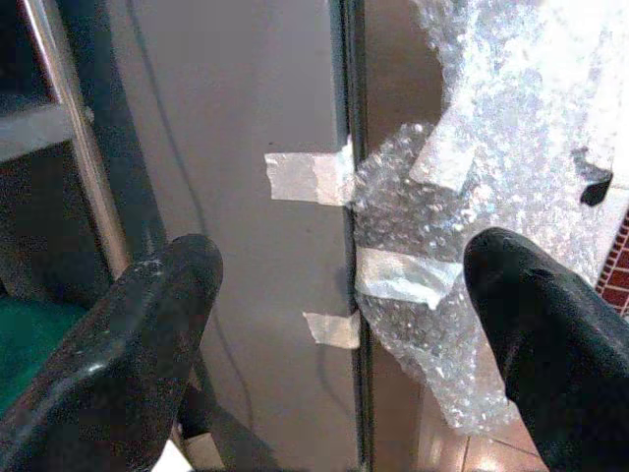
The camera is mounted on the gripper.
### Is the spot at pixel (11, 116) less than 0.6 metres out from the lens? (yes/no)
Yes

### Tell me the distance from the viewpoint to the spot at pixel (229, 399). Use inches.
It's roughly 20.9 inches from the lens.

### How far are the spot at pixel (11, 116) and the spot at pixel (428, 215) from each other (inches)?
The distance is about 10.9 inches.

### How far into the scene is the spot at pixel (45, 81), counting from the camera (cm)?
About 27.2 centimetres from the camera.

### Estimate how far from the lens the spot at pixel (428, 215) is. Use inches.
Roughly 9.1 inches from the viewpoint.

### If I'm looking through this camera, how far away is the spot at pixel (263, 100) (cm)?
Depth: 26.0 centimetres.

